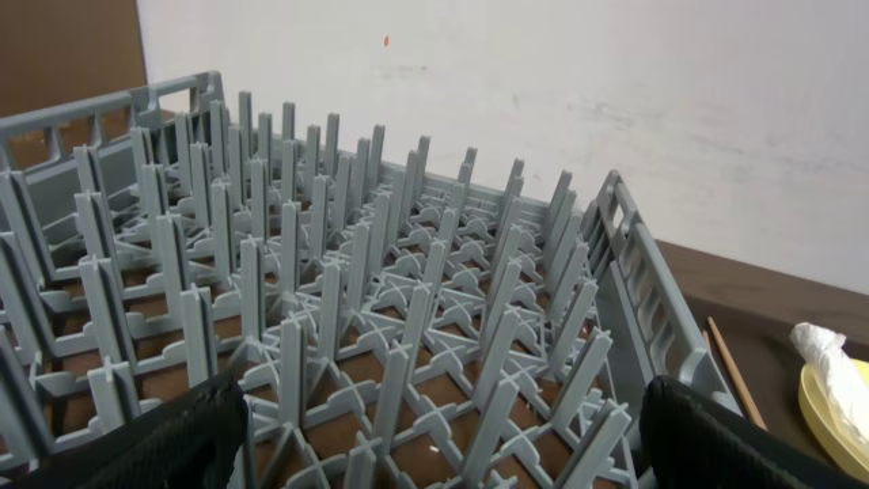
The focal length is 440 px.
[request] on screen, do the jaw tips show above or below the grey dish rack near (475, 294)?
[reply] below
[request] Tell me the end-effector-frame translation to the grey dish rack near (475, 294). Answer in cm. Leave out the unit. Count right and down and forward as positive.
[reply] 3, 14, 27
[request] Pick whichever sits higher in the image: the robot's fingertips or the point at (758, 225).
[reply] the point at (758, 225)
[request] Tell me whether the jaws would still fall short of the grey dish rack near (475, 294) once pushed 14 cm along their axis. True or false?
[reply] true
